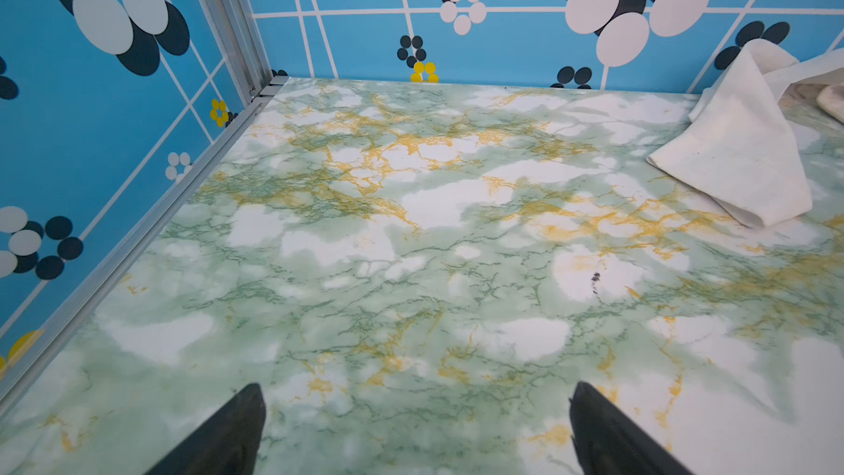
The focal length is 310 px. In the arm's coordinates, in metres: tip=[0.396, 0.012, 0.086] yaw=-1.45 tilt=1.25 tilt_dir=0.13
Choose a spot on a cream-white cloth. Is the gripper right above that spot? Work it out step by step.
Cream-white cloth: at (733, 156)
Where the gripper would land: (414, 458)
Offset right in the image: about 0.277 m
Offset up in the image: about 0.194 m
Image right, in the arm's axes = (cos(yaw), sin(yaw)) = (cos(-1.45), sin(-1.45)) = (0.121, -0.993)
Image up, in the arm's axes = (-sin(yaw), cos(yaw)) = (0.993, 0.121)
Move = offset right * image right + offset up * image up = 0.277 * (0.121, -0.993) + 0.194 * (0.993, 0.121) = (0.226, -0.252) m
New position = tip + move = (0.396, 0.012) + (0.226, -0.252) = (0.622, -0.240) m
Length of the move = sqrt(0.226^2 + (-0.252)^2) = 0.338 m
Lined up (within 0.02 m)? 0.338 >= 0.02, so no
